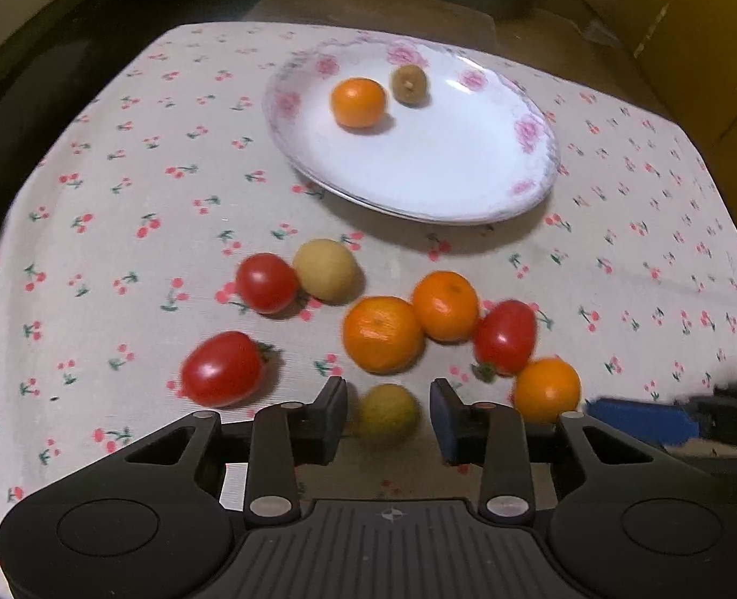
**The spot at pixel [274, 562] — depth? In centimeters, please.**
4.8 centimeters

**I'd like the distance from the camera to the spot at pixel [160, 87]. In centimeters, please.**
25.4 centimeters

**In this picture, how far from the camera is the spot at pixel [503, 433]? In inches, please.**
3.5 inches

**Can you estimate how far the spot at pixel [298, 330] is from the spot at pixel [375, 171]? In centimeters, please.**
10.7 centimeters

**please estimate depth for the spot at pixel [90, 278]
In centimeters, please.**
17.8 centimeters

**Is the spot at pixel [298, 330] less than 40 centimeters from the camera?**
Yes

